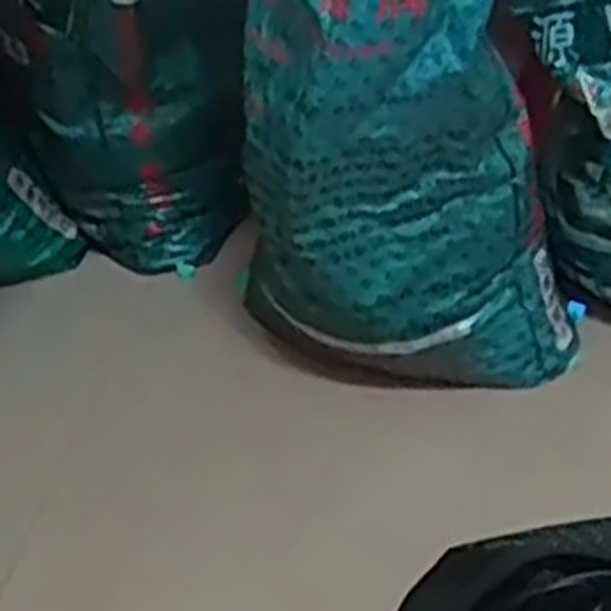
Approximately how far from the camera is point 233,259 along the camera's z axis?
1.382 meters

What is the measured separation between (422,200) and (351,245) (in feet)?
0.269

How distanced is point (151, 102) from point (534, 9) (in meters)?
0.438

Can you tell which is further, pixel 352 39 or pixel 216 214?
pixel 216 214

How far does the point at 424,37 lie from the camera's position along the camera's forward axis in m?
0.925

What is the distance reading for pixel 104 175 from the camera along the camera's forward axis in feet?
4.311

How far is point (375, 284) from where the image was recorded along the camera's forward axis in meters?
1.082

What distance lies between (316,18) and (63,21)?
0.363 meters

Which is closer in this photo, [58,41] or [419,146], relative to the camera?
[419,146]

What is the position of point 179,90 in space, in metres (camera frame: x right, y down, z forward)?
(-0.140, -0.238, 1.224)

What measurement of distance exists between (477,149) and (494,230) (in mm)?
103

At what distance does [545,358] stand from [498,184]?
0.220 meters

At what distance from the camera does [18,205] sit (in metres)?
1.323

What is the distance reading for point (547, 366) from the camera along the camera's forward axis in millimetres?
1189

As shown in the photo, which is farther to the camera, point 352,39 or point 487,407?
point 487,407

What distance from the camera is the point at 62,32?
3.861 feet

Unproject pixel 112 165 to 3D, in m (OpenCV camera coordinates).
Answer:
(-0.225, -0.164, 1.306)

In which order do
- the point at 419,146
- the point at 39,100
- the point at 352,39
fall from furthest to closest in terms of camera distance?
1. the point at 39,100
2. the point at 419,146
3. the point at 352,39

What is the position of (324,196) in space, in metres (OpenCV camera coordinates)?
(0.018, -0.101, 1.032)

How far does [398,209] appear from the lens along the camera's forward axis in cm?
105.9

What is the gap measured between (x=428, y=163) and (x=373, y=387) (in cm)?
31.7

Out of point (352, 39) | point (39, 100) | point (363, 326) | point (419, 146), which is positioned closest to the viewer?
point (352, 39)

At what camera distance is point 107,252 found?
4.522 feet
